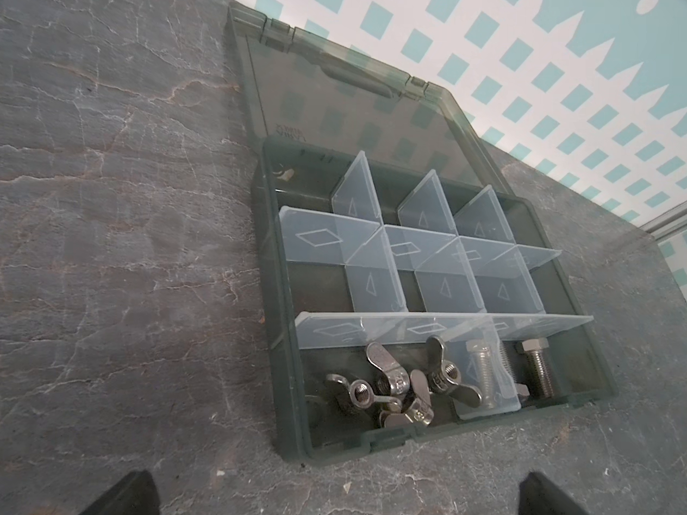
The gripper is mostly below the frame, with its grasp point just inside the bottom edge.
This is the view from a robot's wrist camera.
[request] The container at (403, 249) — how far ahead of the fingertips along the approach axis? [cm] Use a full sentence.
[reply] The container at (403, 249) lies ahead of the gripper tips, along the gripper axis, by 20.9 centimeters.
